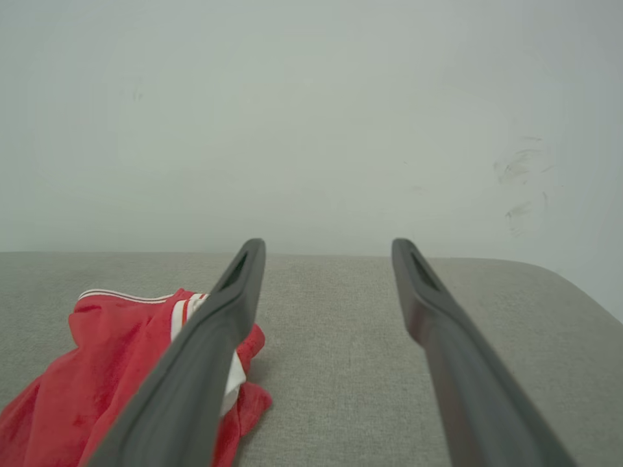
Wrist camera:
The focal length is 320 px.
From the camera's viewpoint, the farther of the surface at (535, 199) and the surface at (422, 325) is the surface at (535, 199).
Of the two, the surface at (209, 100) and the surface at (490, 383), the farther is the surface at (209, 100).
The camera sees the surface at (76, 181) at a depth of 27.6 in.
